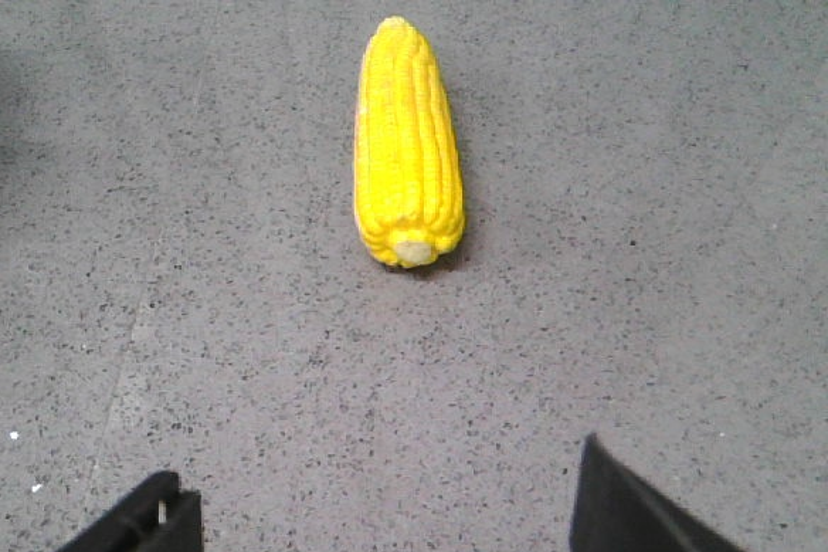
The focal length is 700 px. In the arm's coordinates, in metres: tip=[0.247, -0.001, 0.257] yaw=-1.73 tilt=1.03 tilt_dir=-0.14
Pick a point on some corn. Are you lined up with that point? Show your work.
Corn: at (406, 142)
Going straight down, the gripper lands: below the image
Error right in the image ≈ 0.011 m
Error up in the image ≈ 0.223 m
Image right, in the arm's axes = (cos(yaw), sin(yaw)) = (cos(-1.73), sin(-1.73)) = (-0.159, -0.987)
Image up, in the arm's axes = (-sin(yaw), cos(yaw)) = (0.987, -0.159)
Move = error right × image right + error up × image up = 0.011 × (-0.159, -0.987) + 0.223 × (0.987, -0.159) = (0.218, -0.046) m
New position = tip + move = (0.247, -0.001) + (0.218, -0.046) = (0.465, -0.047) m
Length of the move = √(0.218² + (-0.046)²) = 0.223 m
Lined up (within 0.02 m)? 0.223 ≥ 0.02, so no
